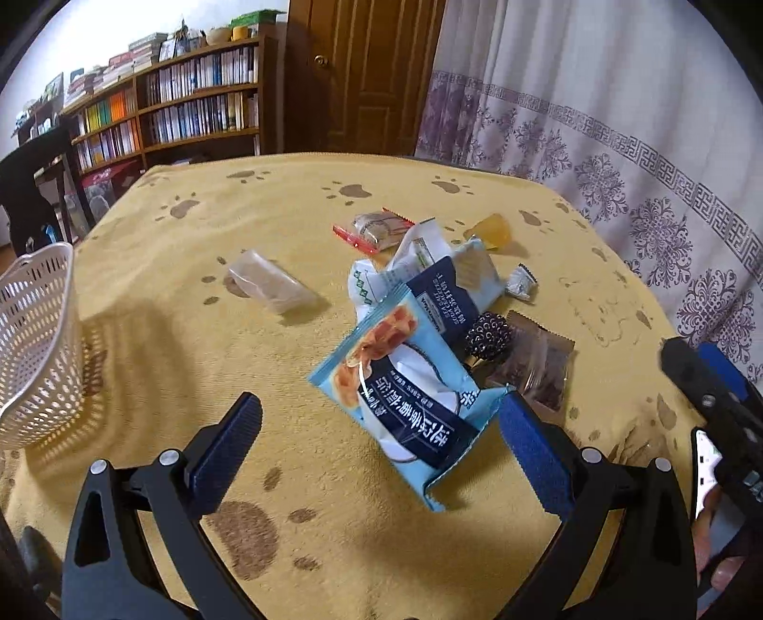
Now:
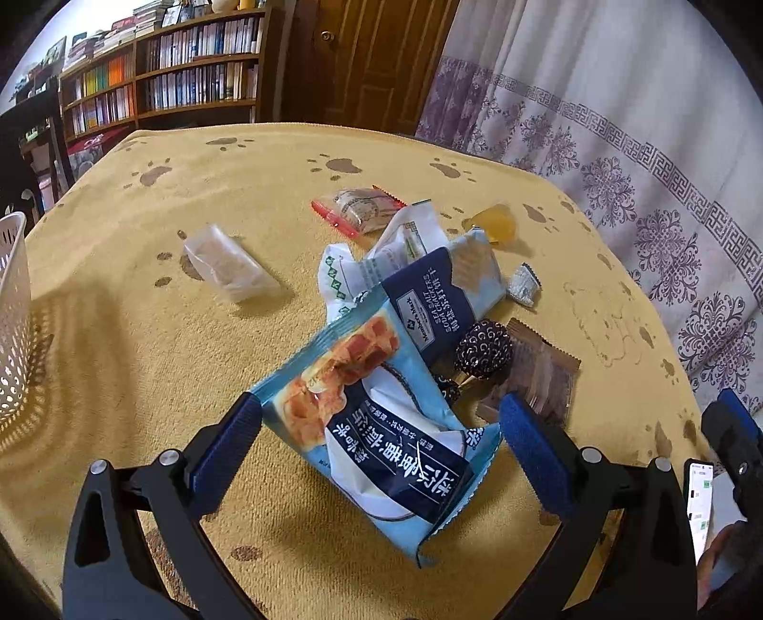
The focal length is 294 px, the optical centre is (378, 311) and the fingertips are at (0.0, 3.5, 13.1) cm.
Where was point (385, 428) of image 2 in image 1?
[403, 391]
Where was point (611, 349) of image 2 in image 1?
[607, 331]
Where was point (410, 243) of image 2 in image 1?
[420, 255]
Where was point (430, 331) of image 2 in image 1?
[442, 323]
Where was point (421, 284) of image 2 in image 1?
[432, 287]
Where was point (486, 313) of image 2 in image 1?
[488, 307]
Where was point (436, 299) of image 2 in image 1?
[444, 298]
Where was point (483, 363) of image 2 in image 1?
[489, 348]
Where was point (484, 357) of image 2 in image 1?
[490, 343]
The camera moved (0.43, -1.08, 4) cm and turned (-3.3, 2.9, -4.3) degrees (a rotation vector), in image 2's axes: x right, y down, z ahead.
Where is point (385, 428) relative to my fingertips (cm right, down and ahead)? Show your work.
In image 1: (403, 391)
Lens distortion: small
Corrected for the turn = (403, 391) rotated by (3.3, -2.9, 4.3) degrees = (382, 374)
Shift in y = 374 - 428 = -54 px
Pixels from centre = 374 - 311 = 63 px
Depth = (focal length * move down - pixels from centre * move ahead) / shift = (294 * (-1.08) - 63 * 4) / (-54) = (-317.52 - 252) / (-54) = -569.52 / (-54) = 10.5 cm
Right of the camera ≈ 0.3 cm
Down from the camera ≈ 4.4 cm
From the fingertips = (right, down, depth) - fingertips = (0.3, 4.4, 10.5) - (0.0, 3.5, 13.1) = (0.3, 0.9, -2.6) cm
Between the fingers? maybe
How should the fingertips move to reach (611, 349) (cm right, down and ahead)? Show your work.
In image 1: (607, 331)
Lens distortion: too large to triangulate
Depth ≈ 21.7 cm
Right of the camera ≈ 22.6 cm
Down from the camera ≈ 3.6 cm
From the fingertips = (right, down, depth) - fingertips = (22.6, 3.6, 21.7) - (0.0, 3.5, 13.1) = (22.6, 0.1, 8.6) cm
Between the fingers? no
